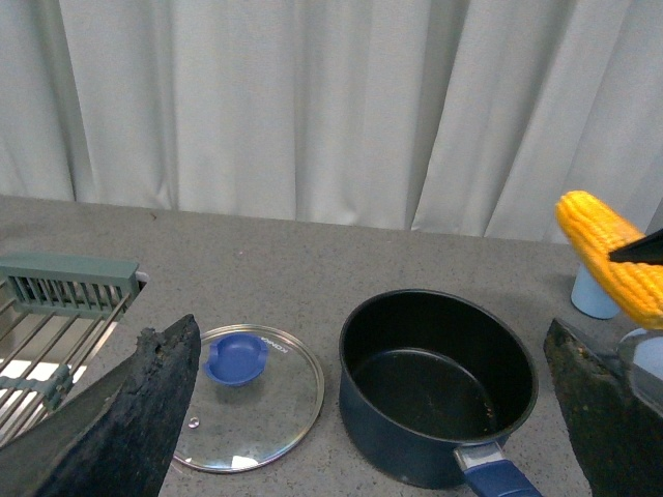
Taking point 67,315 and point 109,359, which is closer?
point 109,359

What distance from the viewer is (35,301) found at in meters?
0.607

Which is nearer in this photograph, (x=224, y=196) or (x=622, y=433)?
(x=622, y=433)

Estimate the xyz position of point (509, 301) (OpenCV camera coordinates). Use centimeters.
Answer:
(24.6, 6.4, 56.9)

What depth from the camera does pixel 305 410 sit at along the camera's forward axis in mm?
400

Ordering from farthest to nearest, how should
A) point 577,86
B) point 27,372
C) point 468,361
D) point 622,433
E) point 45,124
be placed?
point 45,124 > point 577,86 > point 27,372 > point 468,361 > point 622,433

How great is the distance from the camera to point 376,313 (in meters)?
0.416

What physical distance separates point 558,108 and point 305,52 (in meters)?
0.360

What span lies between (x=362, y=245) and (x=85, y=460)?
608 mm

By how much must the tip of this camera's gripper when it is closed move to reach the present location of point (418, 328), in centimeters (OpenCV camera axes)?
(8.3, 6.1, 34.4)

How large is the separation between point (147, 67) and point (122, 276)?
1.004ft

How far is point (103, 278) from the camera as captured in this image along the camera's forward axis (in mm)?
562

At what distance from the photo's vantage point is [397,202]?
0.677 m

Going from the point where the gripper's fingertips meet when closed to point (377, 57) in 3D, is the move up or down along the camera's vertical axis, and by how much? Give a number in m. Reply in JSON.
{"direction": "up", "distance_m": 0.285}

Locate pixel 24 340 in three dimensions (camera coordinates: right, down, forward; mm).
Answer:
(-408, 113, 544)

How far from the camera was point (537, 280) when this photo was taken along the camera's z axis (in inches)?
24.27

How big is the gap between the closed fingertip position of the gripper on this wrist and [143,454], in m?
0.055

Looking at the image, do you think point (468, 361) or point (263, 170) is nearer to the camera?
point (468, 361)

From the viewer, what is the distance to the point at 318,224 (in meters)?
0.709

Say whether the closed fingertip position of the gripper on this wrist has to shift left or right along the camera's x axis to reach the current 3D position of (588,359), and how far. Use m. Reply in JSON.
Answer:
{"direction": "right", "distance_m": 0.042}

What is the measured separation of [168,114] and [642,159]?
72.6 cm

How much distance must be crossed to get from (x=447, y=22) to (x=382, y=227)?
0.317 metres

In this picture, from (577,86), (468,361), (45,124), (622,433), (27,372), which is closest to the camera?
(622,433)

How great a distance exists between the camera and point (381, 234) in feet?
2.281

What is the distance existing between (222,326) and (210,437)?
0.149 m

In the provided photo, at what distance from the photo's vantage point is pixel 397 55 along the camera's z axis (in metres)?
0.549

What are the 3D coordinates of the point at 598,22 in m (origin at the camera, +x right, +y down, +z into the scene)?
(0.335, -0.292, 0.514)
